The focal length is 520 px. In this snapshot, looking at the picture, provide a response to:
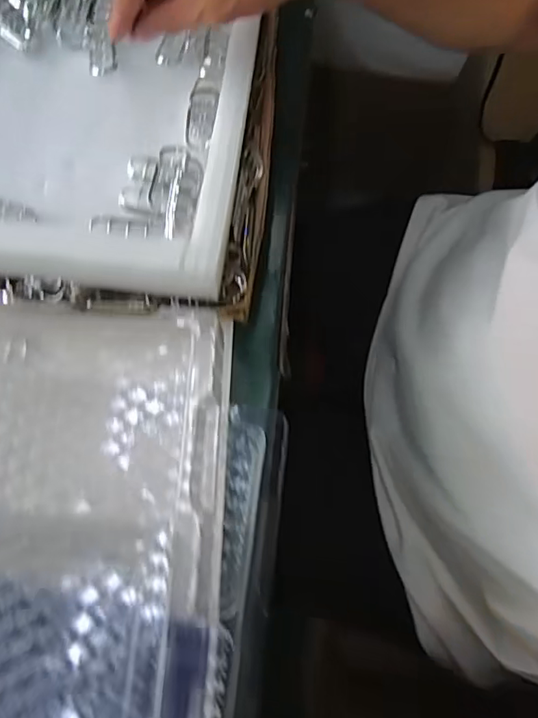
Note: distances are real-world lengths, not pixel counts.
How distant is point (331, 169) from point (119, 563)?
0.758 metres

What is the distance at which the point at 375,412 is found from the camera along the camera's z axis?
49.4cm

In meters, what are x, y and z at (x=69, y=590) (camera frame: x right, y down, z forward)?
(-0.103, 0.112, 0.289)

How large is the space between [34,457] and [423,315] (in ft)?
0.983

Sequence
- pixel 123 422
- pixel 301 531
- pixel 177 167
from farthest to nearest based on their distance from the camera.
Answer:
pixel 301 531, pixel 177 167, pixel 123 422

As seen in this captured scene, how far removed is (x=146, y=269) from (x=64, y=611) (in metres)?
0.183

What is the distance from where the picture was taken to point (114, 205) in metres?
0.334

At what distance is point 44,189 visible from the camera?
0.341 meters

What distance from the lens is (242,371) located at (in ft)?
1.190

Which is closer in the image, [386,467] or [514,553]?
[514,553]

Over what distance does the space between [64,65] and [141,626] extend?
1.240ft

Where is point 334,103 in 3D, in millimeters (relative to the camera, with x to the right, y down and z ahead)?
(110, -433, 814)

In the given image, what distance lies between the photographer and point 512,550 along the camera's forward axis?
364 millimetres

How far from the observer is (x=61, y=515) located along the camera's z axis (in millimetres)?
291

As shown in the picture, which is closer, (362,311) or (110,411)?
(110,411)

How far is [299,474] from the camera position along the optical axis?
866mm

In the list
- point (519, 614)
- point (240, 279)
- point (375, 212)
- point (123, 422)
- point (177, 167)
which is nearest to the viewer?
point (123, 422)

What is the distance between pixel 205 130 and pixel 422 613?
41.1cm

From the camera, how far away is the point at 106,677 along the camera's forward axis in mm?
279

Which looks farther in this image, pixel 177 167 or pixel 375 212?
pixel 375 212

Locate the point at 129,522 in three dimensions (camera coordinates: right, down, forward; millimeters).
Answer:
(-74, 80, 290)

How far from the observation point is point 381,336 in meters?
0.492

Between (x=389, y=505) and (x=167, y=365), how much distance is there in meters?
0.246
